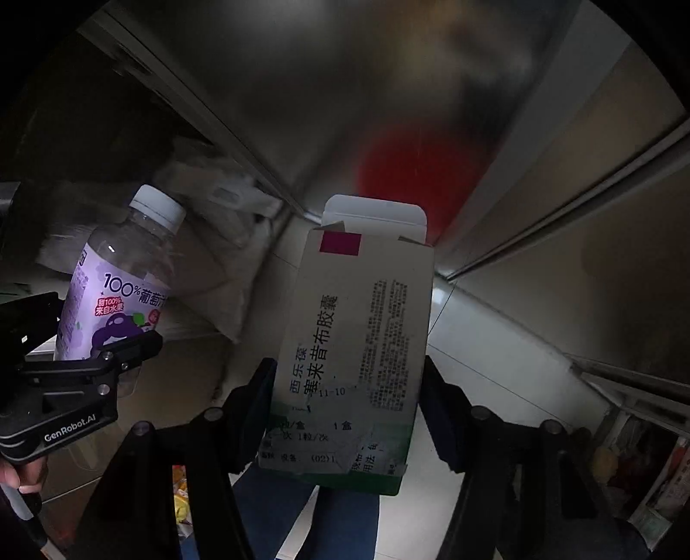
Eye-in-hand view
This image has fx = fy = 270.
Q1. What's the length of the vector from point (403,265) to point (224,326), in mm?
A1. 548

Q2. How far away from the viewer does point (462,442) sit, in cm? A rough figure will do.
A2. 6

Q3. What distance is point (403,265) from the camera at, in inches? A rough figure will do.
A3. 4

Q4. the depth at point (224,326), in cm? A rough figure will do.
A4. 55

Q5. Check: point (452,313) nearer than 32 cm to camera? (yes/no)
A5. no

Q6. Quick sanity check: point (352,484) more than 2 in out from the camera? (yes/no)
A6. yes

